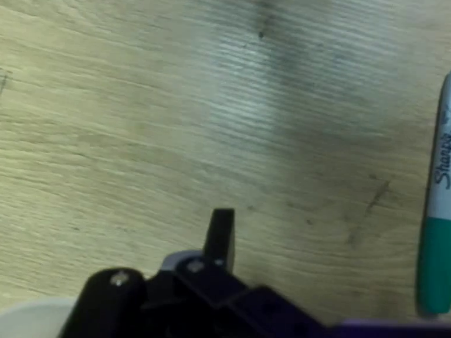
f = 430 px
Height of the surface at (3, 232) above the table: 0.0cm
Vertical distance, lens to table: 25.2cm
